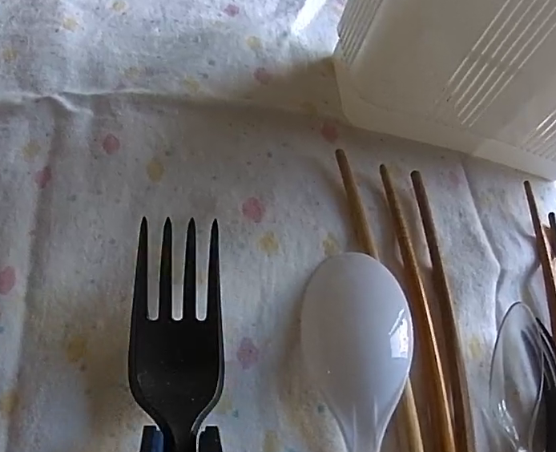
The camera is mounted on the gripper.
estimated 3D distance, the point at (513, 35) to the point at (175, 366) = 15.9 cm.
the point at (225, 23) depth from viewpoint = 22.2 cm.
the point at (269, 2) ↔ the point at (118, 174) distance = 13.3 cm.
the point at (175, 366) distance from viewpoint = 12.4 cm.
